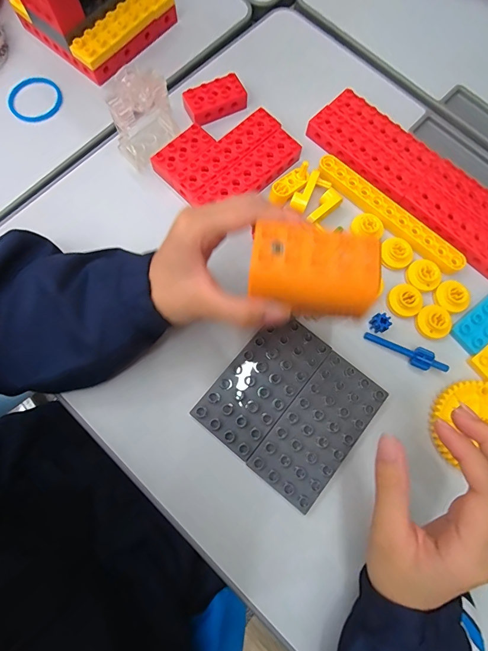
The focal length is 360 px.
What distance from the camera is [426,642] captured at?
0.718ft

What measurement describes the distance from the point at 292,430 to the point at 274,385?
0.041 m

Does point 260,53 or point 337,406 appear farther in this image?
point 260,53

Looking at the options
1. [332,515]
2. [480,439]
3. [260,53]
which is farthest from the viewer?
[260,53]

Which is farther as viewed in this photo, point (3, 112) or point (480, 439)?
point (3, 112)

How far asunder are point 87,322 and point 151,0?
0.374m

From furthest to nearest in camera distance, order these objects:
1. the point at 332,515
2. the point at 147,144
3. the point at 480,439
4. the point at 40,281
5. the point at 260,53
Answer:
the point at 260,53 → the point at 147,144 → the point at 332,515 → the point at 40,281 → the point at 480,439

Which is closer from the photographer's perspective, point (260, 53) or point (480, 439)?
point (480, 439)

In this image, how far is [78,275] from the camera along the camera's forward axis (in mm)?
280

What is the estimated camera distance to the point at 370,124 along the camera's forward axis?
378 mm

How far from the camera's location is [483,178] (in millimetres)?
409

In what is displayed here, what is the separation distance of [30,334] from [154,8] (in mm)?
378

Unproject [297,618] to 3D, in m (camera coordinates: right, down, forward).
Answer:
(0.042, 0.234, 0.289)

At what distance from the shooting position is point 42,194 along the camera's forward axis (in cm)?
37.0

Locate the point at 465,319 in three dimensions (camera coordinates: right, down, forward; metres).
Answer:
(0.210, -0.006, 0.342)

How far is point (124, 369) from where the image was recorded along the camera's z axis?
13.02 inches

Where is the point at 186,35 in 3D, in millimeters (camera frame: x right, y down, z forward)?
(-69, -346, 433)

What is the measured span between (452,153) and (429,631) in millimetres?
444

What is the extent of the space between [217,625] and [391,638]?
0.225 metres

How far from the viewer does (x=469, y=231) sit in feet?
1.160

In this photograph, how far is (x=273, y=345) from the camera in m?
0.329

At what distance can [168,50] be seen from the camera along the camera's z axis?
42.6 cm

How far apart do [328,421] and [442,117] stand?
370 mm
